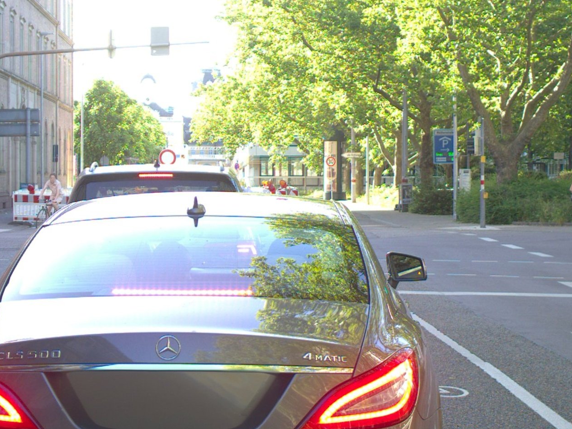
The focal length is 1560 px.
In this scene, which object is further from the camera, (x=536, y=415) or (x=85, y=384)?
(x=536, y=415)

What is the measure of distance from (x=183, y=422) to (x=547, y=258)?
25.6 meters

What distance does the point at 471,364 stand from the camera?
12929 mm

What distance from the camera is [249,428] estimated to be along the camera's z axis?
499 cm

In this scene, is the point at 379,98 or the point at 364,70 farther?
the point at 364,70

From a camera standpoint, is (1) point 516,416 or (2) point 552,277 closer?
(1) point 516,416

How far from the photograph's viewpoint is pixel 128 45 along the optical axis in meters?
47.7

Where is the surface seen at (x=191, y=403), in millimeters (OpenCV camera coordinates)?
(-303, 603, 5012)

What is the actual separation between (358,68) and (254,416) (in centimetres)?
6463

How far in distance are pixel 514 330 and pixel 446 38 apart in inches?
1469

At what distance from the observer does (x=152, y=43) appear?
47.7 meters

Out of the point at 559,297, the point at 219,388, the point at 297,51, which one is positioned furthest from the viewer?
the point at 297,51

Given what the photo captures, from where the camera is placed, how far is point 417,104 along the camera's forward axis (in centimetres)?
7986

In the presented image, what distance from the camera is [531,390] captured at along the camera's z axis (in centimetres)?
1139

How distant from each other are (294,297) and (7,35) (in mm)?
58400

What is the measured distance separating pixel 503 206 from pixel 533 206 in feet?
4.16

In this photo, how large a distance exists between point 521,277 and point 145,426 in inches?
788

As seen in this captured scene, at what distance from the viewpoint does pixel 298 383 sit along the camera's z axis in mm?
5086

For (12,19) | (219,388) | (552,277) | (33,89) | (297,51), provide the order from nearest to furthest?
(219,388)
(552,277)
(12,19)
(33,89)
(297,51)

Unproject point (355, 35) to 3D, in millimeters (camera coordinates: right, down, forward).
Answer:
(2953, -7566, 66327)

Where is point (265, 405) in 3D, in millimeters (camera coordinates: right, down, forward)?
(-67, 606, 4985)

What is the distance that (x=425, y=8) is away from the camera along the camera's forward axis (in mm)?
56362

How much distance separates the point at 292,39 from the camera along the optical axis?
7167 centimetres
